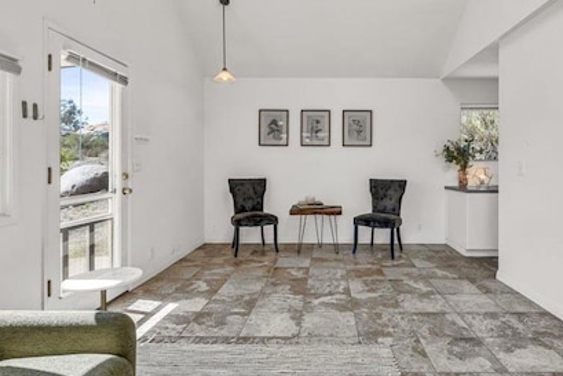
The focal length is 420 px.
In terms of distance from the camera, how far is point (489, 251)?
506cm

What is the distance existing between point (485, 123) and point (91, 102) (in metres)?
5.02

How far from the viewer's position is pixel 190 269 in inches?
192

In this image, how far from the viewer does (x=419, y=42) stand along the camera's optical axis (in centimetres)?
514

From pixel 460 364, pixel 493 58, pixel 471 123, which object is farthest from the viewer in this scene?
pixel 471 123

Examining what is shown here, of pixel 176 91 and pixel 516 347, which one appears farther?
pixel 176 91

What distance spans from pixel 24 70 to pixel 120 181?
1378 millimetres

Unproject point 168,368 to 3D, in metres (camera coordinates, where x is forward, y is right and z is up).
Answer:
(2.58, -0.63, -1.02)

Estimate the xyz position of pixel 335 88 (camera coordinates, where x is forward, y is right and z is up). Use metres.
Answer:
(6.01, 0.80, 1.46)

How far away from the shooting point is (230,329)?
3.12m

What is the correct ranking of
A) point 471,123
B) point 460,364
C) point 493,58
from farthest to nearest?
point 471,123
point 493,58
point 460,364

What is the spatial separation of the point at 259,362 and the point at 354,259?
2.76 m

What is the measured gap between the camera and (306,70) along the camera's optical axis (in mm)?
5881

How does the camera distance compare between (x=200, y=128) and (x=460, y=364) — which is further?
(x=200, y=128)

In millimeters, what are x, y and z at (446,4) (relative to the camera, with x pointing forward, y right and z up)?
(4548, 1916, 2119)

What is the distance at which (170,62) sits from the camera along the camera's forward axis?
4.87 m

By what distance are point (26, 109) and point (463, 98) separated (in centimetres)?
527

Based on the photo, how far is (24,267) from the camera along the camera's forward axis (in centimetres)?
279

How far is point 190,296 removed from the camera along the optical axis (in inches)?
154

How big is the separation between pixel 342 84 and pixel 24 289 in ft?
14.9

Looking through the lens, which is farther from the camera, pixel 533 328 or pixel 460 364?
pixel 533 328

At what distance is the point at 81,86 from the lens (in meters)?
3.35

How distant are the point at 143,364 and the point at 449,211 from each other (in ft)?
14.7
